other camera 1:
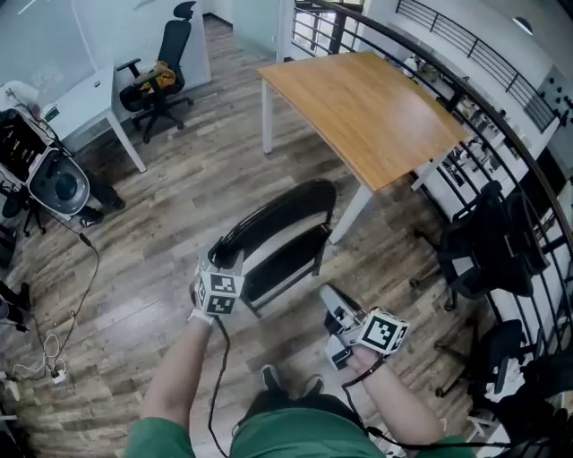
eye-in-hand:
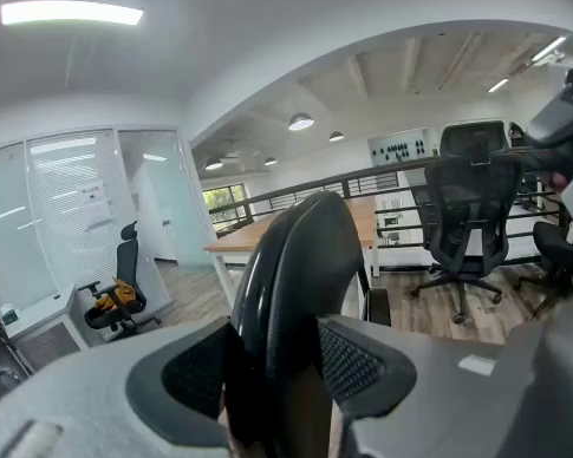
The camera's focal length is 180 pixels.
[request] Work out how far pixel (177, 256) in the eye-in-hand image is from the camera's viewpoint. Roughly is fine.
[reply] Approx. 3.1 meters
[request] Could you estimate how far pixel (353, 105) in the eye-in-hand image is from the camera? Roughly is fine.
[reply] Approx. 5.8 meters
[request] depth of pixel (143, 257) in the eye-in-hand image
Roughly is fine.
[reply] Approx. 1.8 meters
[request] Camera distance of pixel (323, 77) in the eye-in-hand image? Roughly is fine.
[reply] Approx. 3.9 meters
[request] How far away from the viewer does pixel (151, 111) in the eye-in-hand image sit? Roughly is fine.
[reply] Approx. 1.9 meters
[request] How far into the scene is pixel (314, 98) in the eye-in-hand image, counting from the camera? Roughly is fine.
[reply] Approx. 4.9 meters
